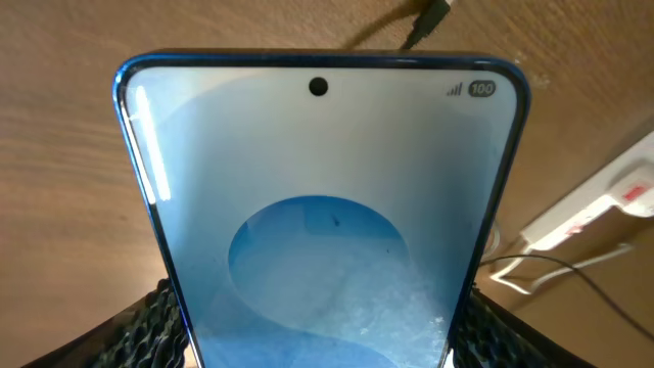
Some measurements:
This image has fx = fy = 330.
In the camera picture, the jaws need to travel toward the phone at (321, 159) by going up.
